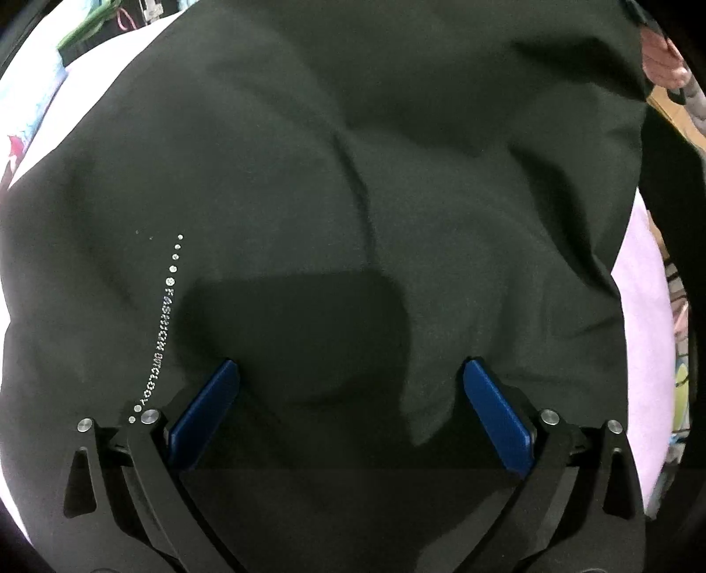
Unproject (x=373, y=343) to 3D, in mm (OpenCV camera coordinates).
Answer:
(11, 25, 118)

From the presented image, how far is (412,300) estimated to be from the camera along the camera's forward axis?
119 millimetres

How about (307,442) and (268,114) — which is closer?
(307,442)

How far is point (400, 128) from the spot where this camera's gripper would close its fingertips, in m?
0.127

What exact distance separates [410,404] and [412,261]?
0.065 m

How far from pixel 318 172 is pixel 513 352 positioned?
5.18 inches

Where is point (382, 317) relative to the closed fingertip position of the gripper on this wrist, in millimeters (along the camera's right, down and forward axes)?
(15, -22, -12)

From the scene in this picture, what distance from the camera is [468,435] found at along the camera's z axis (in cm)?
10.6

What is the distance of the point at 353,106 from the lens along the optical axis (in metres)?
0.134

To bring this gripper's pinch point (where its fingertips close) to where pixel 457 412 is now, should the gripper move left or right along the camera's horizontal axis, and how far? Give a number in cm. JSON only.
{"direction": "right", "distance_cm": 5.0}

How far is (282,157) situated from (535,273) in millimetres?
146

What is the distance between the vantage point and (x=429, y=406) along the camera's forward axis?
111 mm

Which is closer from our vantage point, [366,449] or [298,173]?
[366,449]

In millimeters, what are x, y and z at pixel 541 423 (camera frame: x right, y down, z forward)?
(60, 42, 61)

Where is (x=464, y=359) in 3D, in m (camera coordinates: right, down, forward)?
(0.053, 0.033, 0.115)

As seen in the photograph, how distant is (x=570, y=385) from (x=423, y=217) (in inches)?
4.86

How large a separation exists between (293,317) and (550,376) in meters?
0.134

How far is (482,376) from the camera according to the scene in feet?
0.311

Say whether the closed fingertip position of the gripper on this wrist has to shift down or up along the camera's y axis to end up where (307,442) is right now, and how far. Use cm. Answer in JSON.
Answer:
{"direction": "down", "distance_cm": 3.6}

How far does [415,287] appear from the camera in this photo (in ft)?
0.391

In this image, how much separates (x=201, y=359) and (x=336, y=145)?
12.9cm

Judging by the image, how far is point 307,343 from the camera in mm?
119

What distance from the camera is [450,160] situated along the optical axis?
130 mm

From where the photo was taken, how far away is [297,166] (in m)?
0.130
